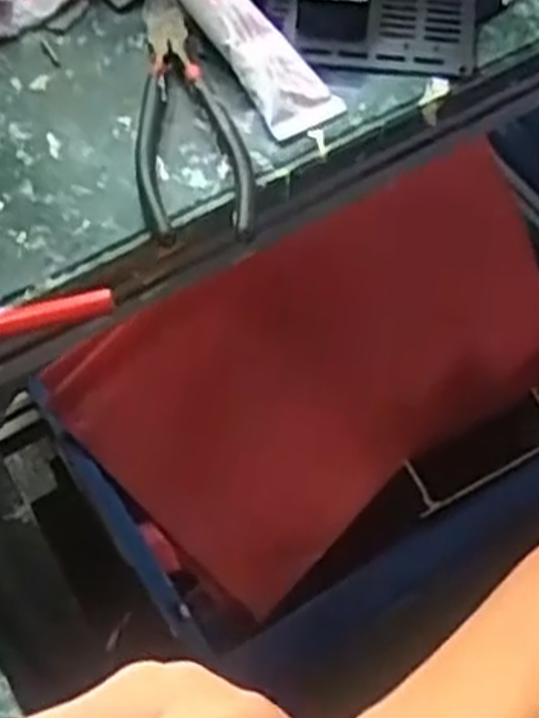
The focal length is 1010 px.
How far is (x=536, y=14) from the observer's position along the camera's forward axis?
1.653ft

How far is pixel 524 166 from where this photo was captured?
1.146 metres

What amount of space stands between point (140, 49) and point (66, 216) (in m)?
0.107

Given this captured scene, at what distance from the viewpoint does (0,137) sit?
46.8 centimetres

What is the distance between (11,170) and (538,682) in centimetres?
31.2

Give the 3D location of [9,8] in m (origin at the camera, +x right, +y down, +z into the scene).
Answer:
(-0.127, -0.171, 0.493)

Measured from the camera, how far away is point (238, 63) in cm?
48.0

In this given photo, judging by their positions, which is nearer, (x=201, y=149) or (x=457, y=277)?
(x=201, y=149)

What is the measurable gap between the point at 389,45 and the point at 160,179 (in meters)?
0.134

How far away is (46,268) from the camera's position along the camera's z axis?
1.408 ft

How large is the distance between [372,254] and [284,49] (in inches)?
18.01

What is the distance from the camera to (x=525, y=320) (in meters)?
1.019

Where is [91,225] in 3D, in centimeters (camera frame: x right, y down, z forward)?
(-7.8, -5.8, 43.8)

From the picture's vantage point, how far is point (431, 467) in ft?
3.018

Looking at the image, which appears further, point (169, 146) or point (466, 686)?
point (169, 146)

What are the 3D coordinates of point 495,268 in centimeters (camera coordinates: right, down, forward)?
(22.5, -9.0, 100.6)

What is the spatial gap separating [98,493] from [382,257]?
0.336 metres

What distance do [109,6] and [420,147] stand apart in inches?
6.88

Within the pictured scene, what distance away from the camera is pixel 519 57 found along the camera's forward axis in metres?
0.489

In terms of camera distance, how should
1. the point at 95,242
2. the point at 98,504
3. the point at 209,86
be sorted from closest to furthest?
the point at 95,242 → the point at 209,86 → the point at 98,504

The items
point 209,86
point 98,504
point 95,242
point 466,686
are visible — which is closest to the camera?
point 466,686

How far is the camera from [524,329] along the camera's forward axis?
1.023m
